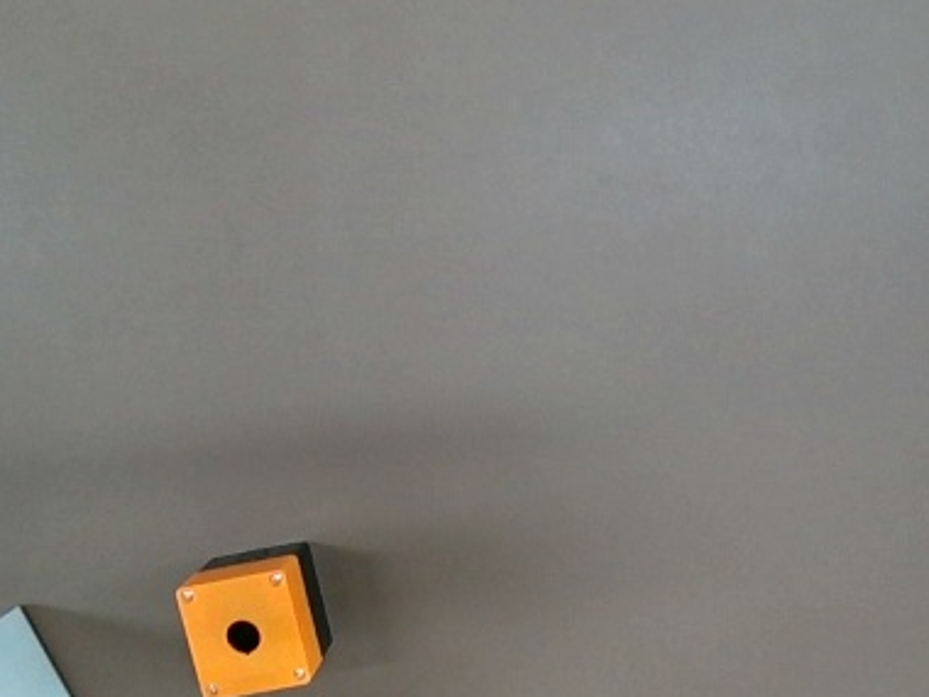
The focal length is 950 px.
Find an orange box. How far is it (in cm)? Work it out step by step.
Location: (255, 622)
Edges: (189, 639), (321, 606)
Size in the image = √((321 − 189)² + (639 − 606)²) = 136 px
Real size ≈ 8.5 cm
Distance from the camera = focal length × real size / size in the image = 950 × 8.5 / 136 = 59.4 cm
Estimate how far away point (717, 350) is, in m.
0.627
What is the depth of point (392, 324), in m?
0.627
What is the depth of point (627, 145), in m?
0.608
